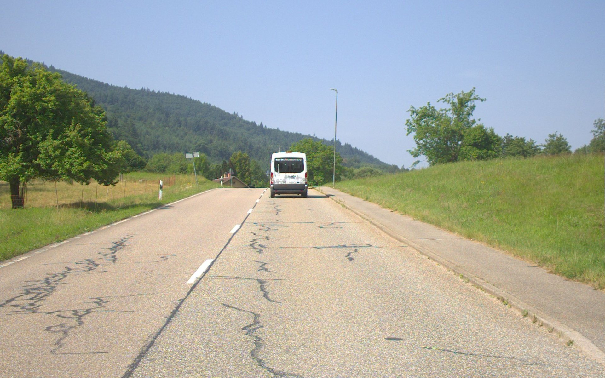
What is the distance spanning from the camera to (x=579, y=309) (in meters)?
11.8

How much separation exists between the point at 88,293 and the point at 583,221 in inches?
539

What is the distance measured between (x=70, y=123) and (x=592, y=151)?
64.1ft

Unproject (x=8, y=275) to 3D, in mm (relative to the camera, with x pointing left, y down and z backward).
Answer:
(4694, 1435, -17349)

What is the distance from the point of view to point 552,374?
8.39 meters

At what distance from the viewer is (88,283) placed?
15543 millimetres

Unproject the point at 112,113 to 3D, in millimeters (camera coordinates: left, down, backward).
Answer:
(7384, -2800, -42492)

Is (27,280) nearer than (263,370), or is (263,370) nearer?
(263,370)

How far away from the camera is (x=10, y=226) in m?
31.0

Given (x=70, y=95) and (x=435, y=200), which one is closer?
(x=435, y=200)

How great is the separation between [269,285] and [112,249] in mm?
8007

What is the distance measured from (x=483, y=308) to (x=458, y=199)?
21256 mm

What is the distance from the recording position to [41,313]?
12504 mm

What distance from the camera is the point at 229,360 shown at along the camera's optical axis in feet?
29.0

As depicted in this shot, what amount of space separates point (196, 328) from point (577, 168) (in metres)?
24.7

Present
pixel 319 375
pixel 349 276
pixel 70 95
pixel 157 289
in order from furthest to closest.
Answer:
pixel 70 95 → pixel 349 276 → pixel 157 289 → pixel 319 375

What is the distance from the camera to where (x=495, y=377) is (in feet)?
27.1

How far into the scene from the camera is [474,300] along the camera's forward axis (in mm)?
13141

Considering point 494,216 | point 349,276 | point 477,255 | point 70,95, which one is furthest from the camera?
point 70,95

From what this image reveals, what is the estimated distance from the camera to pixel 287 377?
8105mm

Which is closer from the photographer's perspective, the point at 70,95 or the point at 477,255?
the point at 477,255

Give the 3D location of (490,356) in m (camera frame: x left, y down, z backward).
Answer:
(-1.62, 1.45, -9.22)

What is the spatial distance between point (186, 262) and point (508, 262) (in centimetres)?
541
